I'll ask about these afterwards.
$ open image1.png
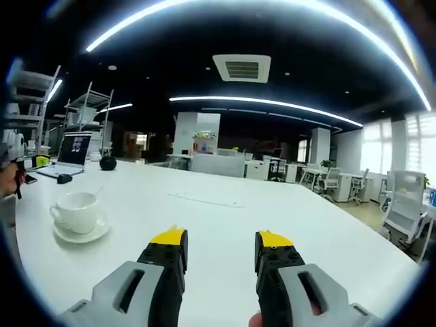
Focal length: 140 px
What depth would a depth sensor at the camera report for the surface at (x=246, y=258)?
224 millimetres
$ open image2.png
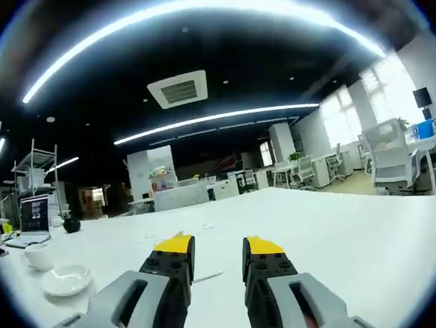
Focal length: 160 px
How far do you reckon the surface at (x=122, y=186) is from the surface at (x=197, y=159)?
3053 millimetres
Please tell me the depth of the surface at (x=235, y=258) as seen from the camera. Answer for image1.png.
225 millimetres
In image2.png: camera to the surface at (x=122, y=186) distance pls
4981 millimetres
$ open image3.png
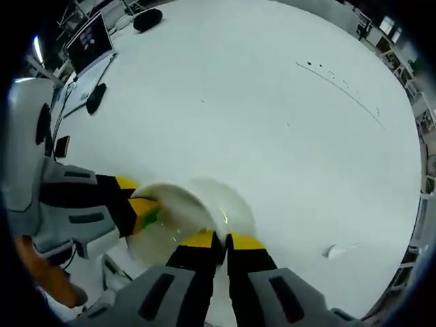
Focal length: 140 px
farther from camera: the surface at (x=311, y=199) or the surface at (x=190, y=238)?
the surface at (x=311, y=199)
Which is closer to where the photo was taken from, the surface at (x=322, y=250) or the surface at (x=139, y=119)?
the surface at (x=322, y=250)
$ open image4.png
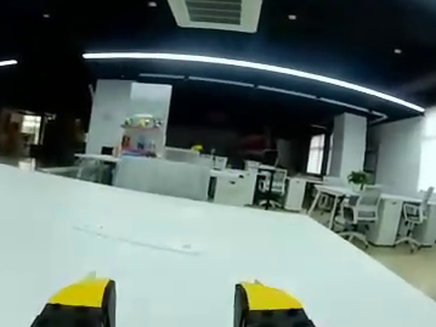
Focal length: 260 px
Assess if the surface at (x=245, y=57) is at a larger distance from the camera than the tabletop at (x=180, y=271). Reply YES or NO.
YES
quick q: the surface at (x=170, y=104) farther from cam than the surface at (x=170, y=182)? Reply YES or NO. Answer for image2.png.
NO
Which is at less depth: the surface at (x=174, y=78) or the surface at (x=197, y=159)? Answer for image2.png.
the surface at (x=174, y=78)
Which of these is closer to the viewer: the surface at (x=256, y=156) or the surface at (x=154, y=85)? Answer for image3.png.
the surface at (x=256, y=156)
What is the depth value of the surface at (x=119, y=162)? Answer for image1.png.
1150 millimetres
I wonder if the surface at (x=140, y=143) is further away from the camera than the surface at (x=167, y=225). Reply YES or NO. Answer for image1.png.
YES
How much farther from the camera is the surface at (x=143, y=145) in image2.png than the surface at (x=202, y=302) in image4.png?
4577 millimetres
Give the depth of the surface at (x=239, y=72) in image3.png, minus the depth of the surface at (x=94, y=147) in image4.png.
-4773 millimetres
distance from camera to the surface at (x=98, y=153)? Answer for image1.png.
1076 millimetres
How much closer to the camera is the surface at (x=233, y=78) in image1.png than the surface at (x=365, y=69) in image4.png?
658 millimetres
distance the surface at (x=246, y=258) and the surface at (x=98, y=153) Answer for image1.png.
1587 millimetres
